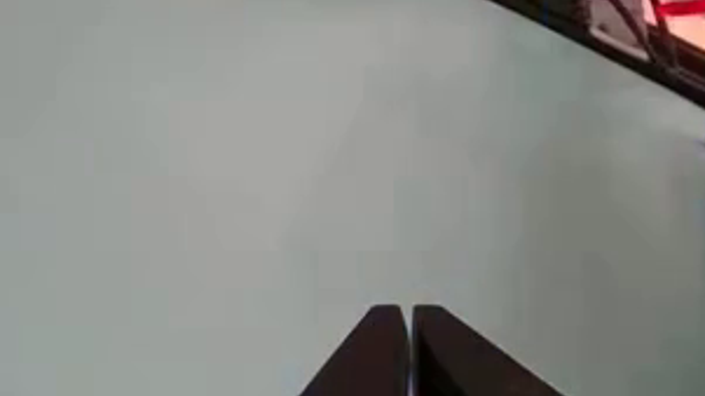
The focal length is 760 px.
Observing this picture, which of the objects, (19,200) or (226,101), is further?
(226,101)

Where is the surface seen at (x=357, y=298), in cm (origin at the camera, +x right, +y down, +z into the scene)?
(0.2, 4.7, 35.4)

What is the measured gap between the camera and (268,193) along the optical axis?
1.247 ft

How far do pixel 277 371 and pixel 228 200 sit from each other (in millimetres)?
93

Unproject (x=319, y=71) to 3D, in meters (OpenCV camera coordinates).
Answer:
(-0.019, -0.075, 0.462)

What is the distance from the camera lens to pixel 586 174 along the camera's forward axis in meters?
0.486

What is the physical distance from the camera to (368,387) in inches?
3.11

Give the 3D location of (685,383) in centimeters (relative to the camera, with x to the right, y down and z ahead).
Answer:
(17.2, 9.5, 38.9)

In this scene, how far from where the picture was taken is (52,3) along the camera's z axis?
422mm

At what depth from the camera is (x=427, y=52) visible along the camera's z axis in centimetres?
51.8

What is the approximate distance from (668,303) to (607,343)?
0.203 feet

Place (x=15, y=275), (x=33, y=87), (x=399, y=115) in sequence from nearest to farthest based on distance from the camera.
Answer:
(x=15, y=275) < (x=33, y=87) < (x=399, y=115)

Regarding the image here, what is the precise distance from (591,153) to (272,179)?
22.9 cm

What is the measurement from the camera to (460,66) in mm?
521

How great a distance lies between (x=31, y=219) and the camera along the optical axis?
1.058 ft

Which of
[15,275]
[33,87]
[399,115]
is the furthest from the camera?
[399,115]

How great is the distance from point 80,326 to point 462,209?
0.698ft

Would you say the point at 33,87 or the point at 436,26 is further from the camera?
the point at 436,26

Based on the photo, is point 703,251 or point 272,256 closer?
point 272,256

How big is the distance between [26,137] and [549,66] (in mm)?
367

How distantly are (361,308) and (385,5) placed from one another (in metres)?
0.264

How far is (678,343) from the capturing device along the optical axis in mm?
408

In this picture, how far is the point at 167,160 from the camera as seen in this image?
372 millimetres
